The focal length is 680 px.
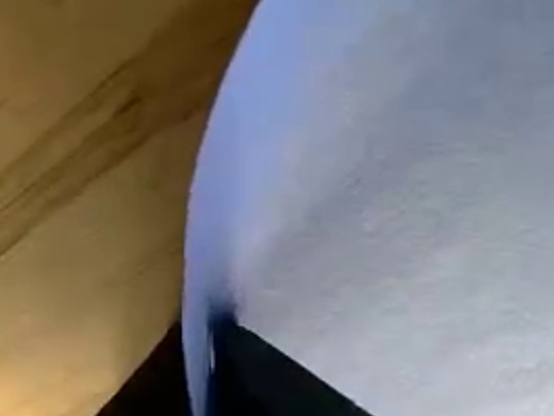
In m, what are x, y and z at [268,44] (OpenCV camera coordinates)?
(-0.001, -0.019, 0.080)

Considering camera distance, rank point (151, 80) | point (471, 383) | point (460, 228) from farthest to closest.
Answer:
1. point (471, 383)
2. point (460, 228)
3. point (151, 80)

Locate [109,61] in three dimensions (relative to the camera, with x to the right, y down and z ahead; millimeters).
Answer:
(-19, -17, 77)

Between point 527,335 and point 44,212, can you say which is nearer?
point 44,212

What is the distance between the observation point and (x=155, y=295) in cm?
10.5

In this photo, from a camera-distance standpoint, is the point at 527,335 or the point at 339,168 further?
the point at 527,335

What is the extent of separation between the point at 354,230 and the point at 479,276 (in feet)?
0.079

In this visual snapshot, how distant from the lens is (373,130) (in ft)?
0.298

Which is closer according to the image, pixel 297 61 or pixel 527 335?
pixel 297 61

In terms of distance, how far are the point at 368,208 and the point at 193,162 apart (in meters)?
0.026

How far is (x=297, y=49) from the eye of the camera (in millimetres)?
82

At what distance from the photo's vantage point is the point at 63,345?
108 millimetres

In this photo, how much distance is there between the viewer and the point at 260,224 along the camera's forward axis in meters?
0.098

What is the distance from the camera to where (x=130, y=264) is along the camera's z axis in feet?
0.325

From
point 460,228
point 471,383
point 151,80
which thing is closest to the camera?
point 151,80

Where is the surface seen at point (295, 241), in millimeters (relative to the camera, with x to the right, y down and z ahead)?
(2, 5, 101)

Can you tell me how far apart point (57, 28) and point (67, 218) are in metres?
0.028

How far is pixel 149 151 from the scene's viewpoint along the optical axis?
8.6 cm

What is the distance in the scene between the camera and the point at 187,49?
7.8 centimetres

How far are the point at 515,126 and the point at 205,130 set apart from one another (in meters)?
0.040

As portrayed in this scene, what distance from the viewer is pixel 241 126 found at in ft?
0.284
